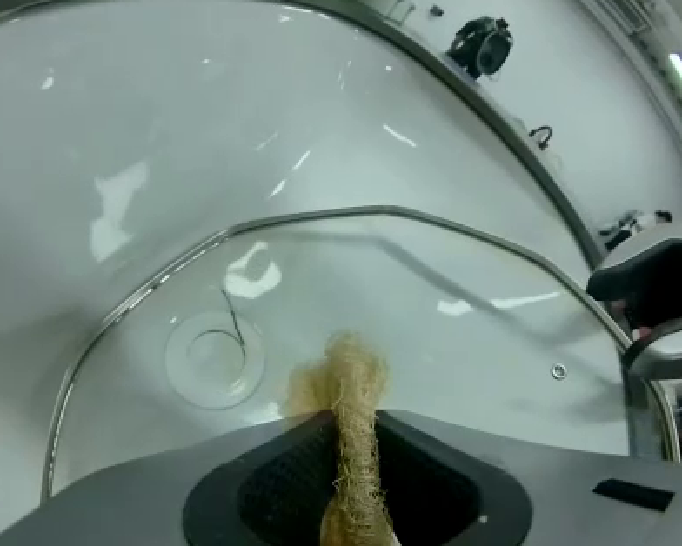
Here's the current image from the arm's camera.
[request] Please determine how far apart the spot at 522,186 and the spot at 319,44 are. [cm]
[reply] Best guess: 19.7 centimeters.
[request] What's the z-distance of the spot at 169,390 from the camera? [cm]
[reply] It's 12.7 centimeters away.
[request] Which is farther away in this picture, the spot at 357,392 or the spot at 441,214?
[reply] The spot at 441,214 lies farther out.
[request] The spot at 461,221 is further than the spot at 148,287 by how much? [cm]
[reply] It's 7.4 centimeters deeper.
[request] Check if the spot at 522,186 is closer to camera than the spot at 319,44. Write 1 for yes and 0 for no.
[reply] 0
